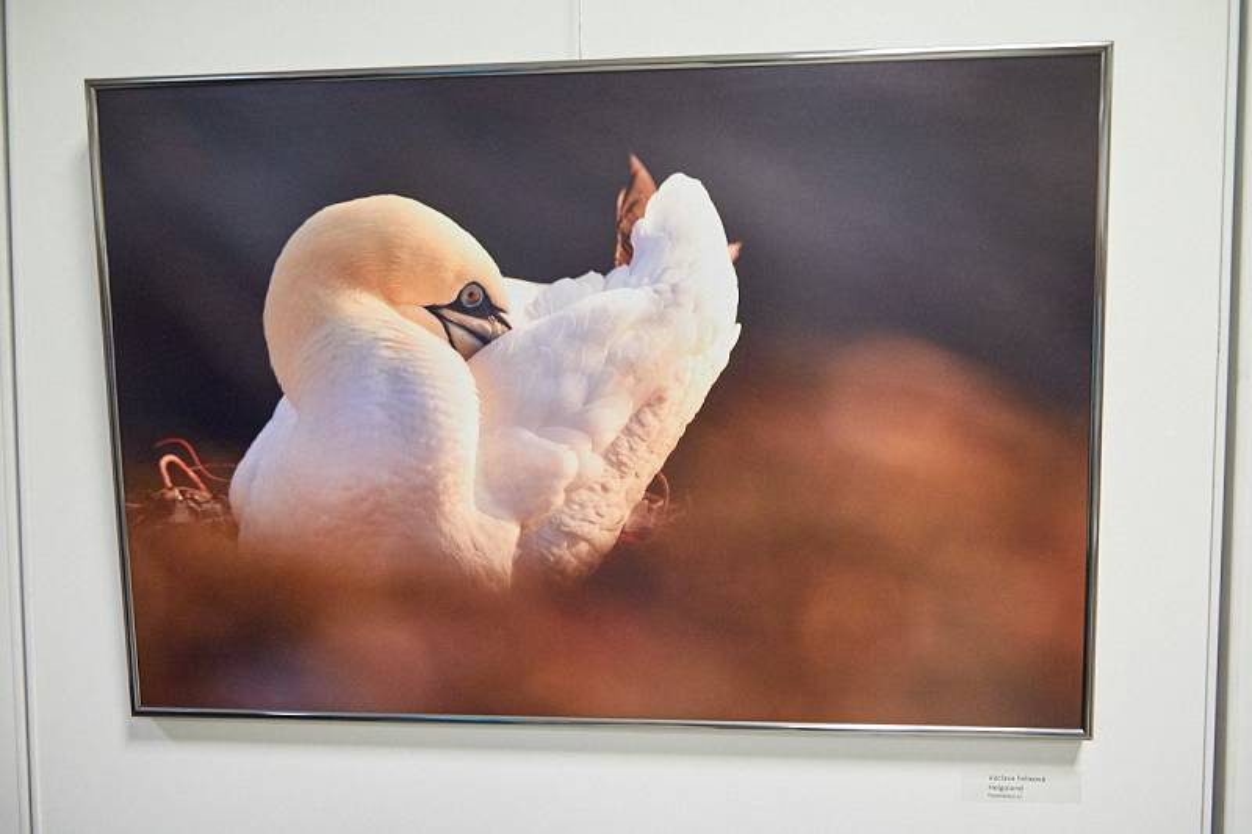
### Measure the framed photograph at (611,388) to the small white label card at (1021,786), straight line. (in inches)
approx. 20.8 inches

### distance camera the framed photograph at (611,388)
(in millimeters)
approx. 846 millimeters

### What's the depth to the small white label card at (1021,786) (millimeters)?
approx. 877 millimeters

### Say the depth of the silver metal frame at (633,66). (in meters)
approx. 0.834 meters

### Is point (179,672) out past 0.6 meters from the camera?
yes

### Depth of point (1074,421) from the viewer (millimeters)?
approx. 834 millimeters

